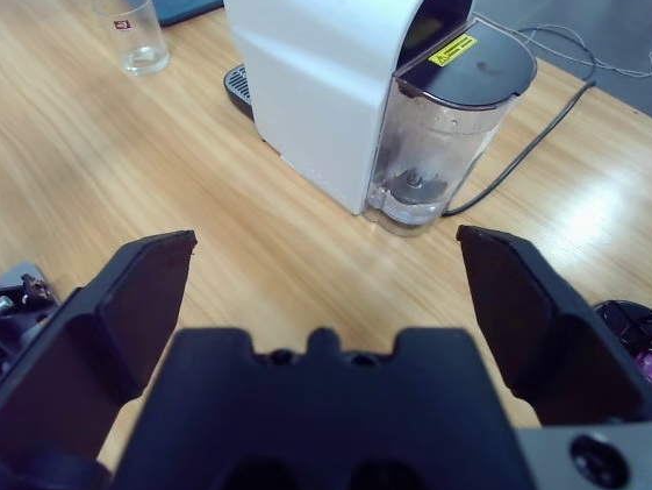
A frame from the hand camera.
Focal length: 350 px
Pixel (305, 375) lies at roughly 2.1 in from the camera.
Pixel (371, 92) is at a depth of 9.9 in.
Out of pixel (71, 438) and pixel (106, 175), closest to the camera is pixel (71, 438).
Checking pixel (115, 286) against pixel (446, 127), the one with less depth is pixel (115, 286).
From the lens, pixel (518, 360) is about 3.2 in away.
Pixel (518, 360) lies at a distance from pixel (115, 286) of about 3.7 in.
